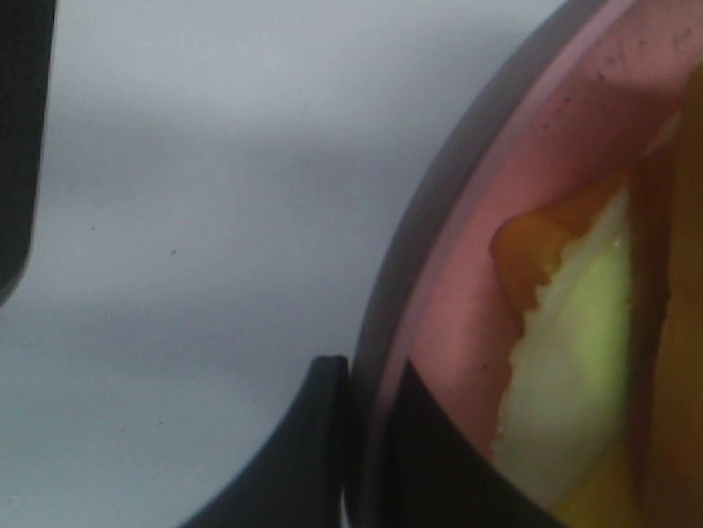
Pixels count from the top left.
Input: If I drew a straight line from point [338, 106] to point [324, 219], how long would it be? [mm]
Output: Just about 49 millimeters.
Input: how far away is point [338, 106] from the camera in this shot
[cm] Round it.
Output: Roughly 25 centimeters.
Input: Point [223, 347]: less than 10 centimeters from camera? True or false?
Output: false
